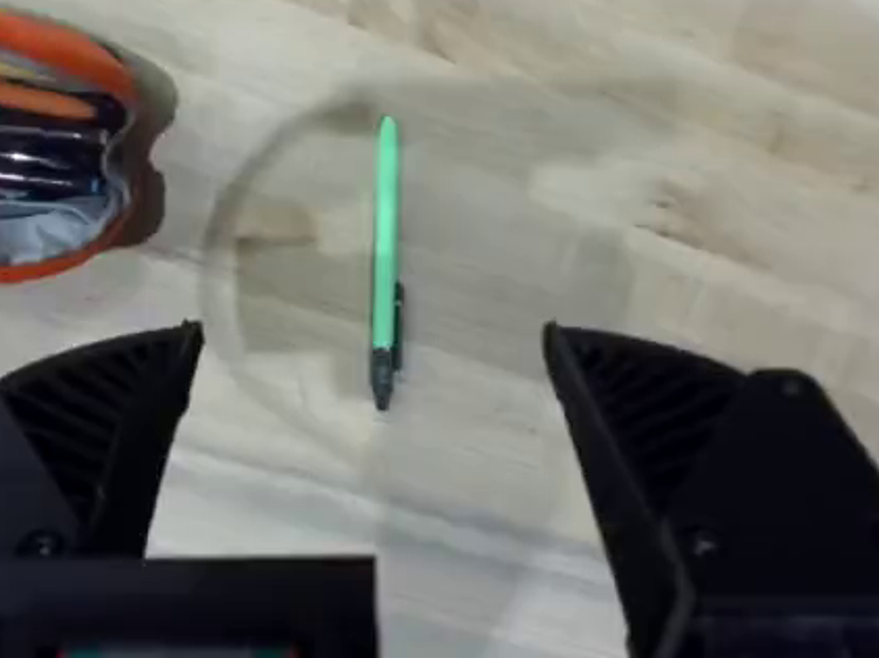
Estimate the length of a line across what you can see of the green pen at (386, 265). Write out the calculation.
Physical size: about 14.4 cm
Endpoints: (386, 117), (386, 409)
Size in the image = 409 - 117 = 292 px
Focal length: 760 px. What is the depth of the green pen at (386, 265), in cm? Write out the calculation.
Distance = focal length * physical size / size in the image = 760 * 14.4 / 292 = 37.5 cm
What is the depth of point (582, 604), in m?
0.42
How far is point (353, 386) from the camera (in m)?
0.39
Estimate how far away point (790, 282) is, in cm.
39.6
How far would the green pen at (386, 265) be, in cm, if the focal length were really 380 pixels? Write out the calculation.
Distance = focal length * physical size / size in the image = 380 * 14.4 / 292 = 18.7 cm
